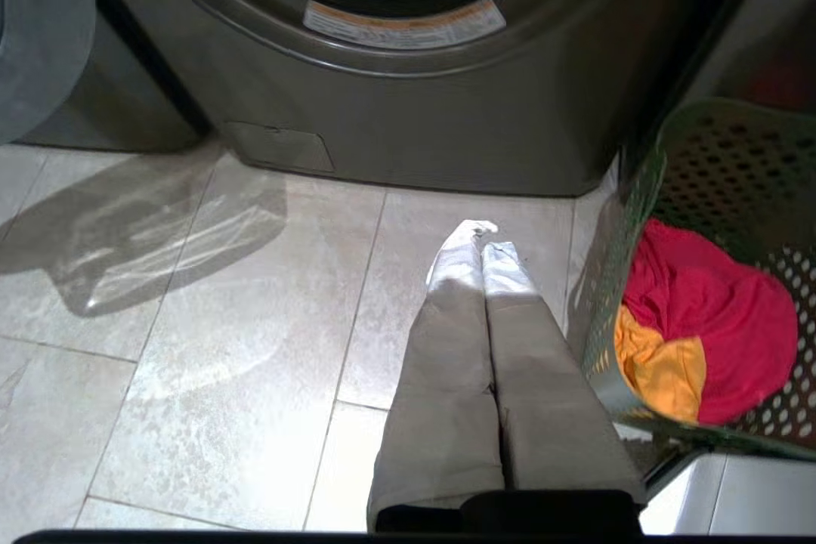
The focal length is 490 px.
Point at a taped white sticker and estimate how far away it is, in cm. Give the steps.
Pixel: (455, 27)
Endpoints: (304, 24), (505, 24)
Size in the image = 505 - 304 = 201 px
Real size ≈ 24.3 cm
Depth = focal length × real size / size in the image = 490 × 24.3 / 201 = 59.2 cm
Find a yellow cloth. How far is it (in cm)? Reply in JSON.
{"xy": [663, 365], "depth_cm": 60.8}
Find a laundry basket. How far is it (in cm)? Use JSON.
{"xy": [787, 183], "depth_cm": 63.8}
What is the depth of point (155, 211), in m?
0.890
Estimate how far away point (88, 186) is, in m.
0.916
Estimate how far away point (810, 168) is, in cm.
60.7
